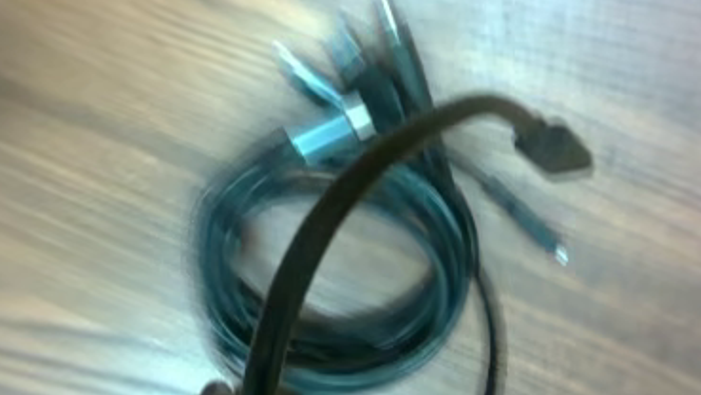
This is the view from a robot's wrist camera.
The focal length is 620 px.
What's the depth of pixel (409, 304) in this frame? Approximately 260mm.
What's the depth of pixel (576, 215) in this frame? Approximately 250mm.
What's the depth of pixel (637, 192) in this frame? Approximately 248mm.
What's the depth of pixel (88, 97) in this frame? Approximately 253mm.
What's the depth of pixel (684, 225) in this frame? Approximately 249mm.
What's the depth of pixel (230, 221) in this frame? Approximately 254mm.
